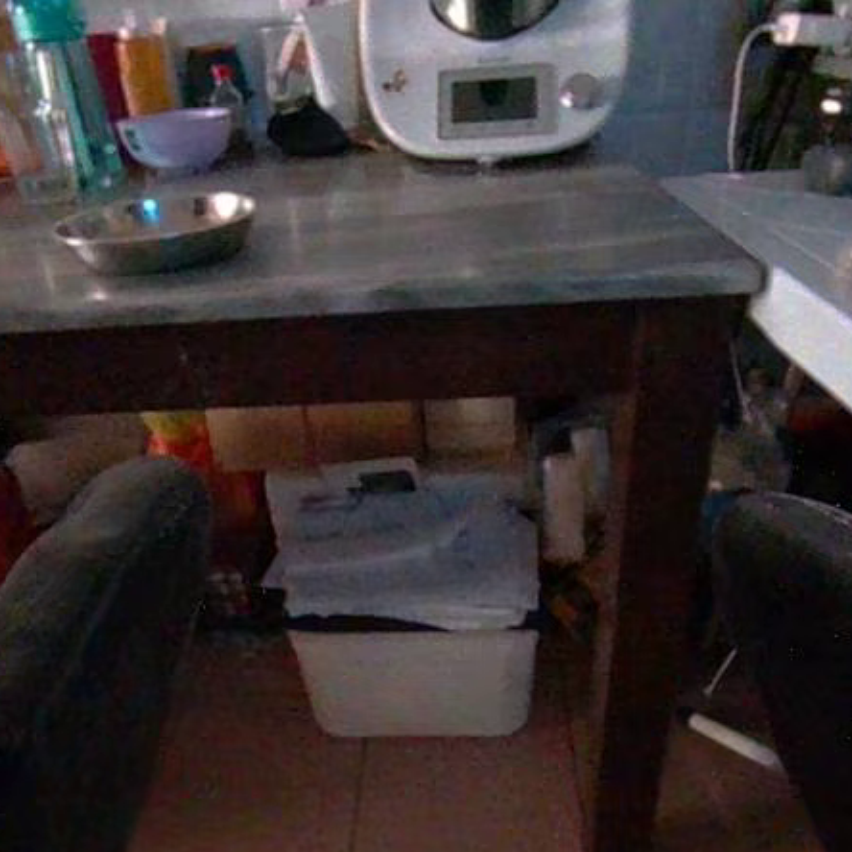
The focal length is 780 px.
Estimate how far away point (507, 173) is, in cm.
78.9
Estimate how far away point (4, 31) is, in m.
0.982
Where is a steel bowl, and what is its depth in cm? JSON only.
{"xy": [150, 248], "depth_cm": 52.5}
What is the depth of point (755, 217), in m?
0.587
